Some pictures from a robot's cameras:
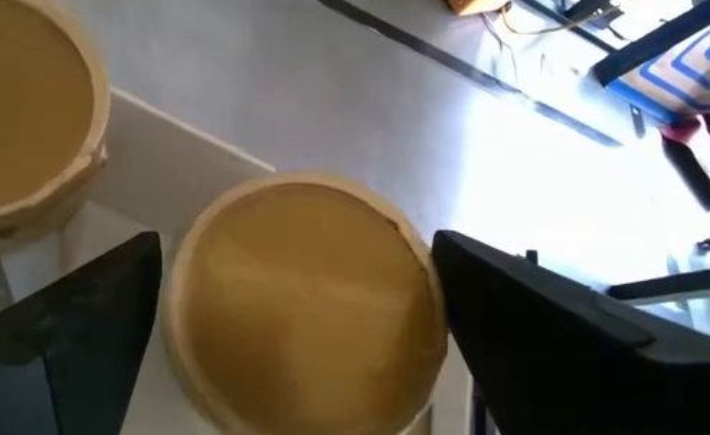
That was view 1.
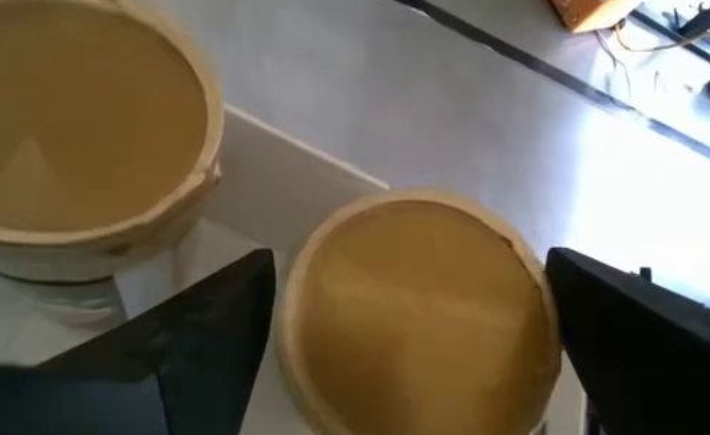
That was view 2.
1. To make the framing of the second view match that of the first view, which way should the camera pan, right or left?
right
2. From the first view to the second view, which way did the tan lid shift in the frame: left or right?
right
